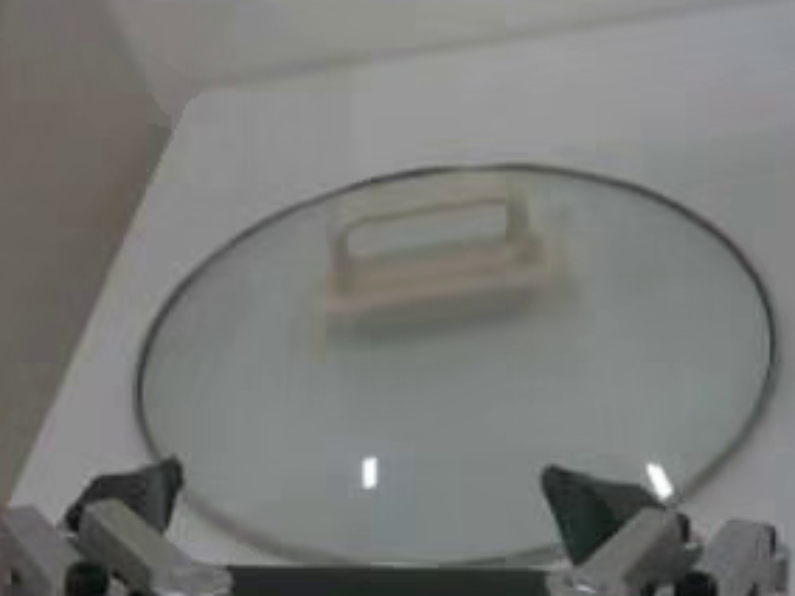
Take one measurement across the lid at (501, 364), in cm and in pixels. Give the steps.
Physical size ≈ 27.5 cm
Edge pixels: (141, 364), (773, 364)
Size in the image = 773 − 141 = 632 px
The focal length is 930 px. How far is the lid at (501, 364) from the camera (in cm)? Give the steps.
Distance = focal length × physical size / size in the image = 930 × 27.5 / 632 = 40.5 cm
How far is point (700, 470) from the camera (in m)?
0.33
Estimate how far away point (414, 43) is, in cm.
71.1
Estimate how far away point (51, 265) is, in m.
0.84
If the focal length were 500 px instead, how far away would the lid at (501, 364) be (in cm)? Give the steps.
Distance = focal length × physical size / size in the image = 500 × 27.5 / 632 = 21.8 cm
